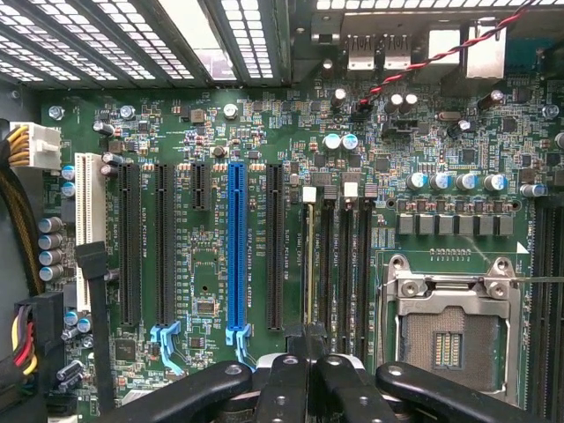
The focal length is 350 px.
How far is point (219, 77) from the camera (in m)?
0.180
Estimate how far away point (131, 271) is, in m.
0.193
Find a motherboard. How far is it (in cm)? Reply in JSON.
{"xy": [256, 213], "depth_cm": 19.4}
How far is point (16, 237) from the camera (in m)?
0.191
